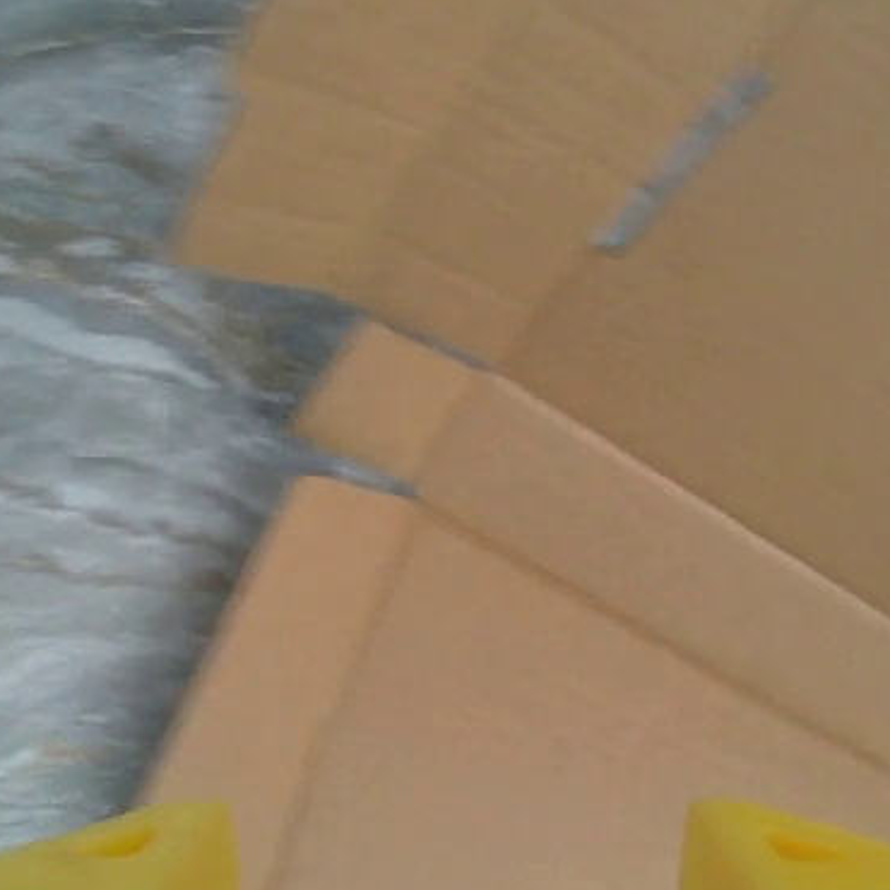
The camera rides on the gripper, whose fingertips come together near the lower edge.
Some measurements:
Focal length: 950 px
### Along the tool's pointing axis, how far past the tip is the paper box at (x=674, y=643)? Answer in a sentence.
Depth-wise, along the approach, the paper box at (x=674, y=643) lies in front of the fingers by 8.7 inches.

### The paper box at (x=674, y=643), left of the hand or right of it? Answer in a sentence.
Relative to the gripper, the paper box at (x=674, y=643) is on the right.

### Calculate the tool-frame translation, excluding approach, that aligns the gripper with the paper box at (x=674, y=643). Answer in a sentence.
The in-plane displacement from the gripper axis to the paper box at (x=674, y=643) amounts to 3.2 inches right and 4.9 inches down.

